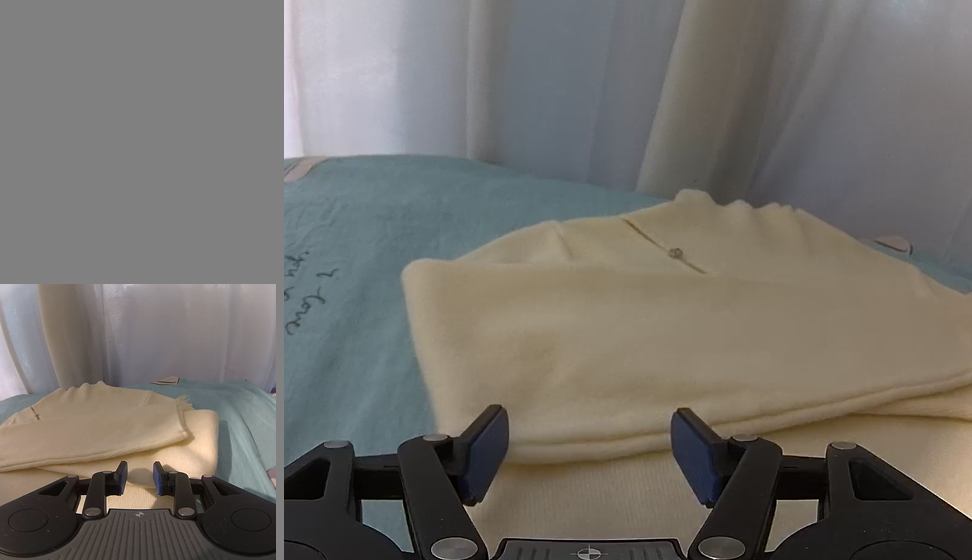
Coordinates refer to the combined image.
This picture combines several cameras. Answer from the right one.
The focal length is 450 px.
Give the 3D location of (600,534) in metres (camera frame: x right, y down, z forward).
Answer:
(-0.008, 0.091, 0.144)

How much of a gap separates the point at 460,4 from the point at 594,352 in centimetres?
35.5

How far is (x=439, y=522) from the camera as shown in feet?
0.20

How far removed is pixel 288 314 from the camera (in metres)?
0.21

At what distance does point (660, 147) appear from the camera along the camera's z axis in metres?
0.41

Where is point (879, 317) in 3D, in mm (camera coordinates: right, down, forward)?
(182, 23, 289)

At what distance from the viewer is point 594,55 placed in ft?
1.28

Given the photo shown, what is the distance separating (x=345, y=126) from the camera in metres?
0.40

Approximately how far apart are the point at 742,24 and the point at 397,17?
0.32 m

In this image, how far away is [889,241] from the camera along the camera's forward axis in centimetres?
46.6

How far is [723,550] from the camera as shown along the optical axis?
0.06m

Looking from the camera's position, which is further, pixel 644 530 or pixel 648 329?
pixel 648 329

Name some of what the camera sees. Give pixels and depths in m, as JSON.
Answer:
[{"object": "cream knit sweater", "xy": [646, 344], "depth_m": 0.223}]

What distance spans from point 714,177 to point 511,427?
35.0 cm

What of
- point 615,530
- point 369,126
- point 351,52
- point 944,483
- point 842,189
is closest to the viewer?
point 615,530

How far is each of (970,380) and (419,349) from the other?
0.34 metres

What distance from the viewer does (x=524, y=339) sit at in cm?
20.8

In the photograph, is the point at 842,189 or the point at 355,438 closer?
the point at 355,438
